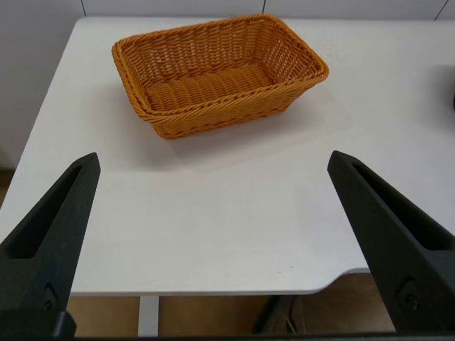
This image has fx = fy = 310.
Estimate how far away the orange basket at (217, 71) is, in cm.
52.3
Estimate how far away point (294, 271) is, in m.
0.366
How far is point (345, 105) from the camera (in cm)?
53.6
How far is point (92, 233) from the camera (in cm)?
38.2
